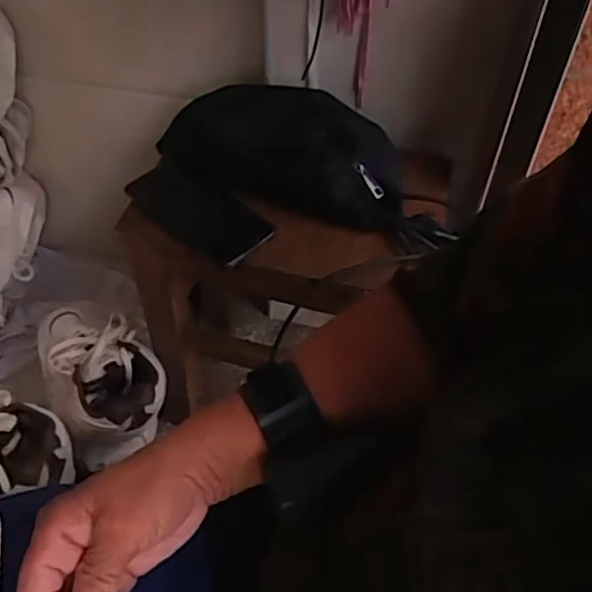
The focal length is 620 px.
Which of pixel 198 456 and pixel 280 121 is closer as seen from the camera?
pixel 198 456

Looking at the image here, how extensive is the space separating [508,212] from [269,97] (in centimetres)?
43.8

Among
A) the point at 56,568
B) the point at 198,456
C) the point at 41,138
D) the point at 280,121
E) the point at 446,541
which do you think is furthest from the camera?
the point at 41,138

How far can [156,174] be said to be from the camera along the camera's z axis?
0.67 metres

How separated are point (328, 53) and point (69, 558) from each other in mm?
539

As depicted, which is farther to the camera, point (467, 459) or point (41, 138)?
point (41, 138)

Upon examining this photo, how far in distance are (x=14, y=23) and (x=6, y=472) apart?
0.61 metres

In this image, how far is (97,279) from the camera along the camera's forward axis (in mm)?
1047

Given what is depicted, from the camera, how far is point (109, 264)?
1.07m

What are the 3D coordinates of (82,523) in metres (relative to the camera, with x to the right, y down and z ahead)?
(-0.110, 0.117, 0.323)

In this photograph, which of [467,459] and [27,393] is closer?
[467,459]

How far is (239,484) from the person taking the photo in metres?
0.38

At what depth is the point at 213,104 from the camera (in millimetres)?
691

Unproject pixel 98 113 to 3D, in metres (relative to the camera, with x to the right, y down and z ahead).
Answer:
(-0.302, -0.280, 0.923)

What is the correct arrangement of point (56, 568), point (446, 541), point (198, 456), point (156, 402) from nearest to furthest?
point (446, 541) → point (56, 568) → point (198, 456) → point (156, 402)

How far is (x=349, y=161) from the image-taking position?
0.64 m

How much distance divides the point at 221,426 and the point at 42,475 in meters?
0.38

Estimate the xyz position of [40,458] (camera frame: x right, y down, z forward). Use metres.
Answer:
(-0.272, 0.173, 0.663)

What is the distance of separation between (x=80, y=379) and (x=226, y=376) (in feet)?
0.94

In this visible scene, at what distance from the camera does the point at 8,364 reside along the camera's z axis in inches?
38.28

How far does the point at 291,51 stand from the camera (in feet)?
2.19

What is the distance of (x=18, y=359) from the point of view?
974 millimetres

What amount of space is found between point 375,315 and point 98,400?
51.6 centimetres
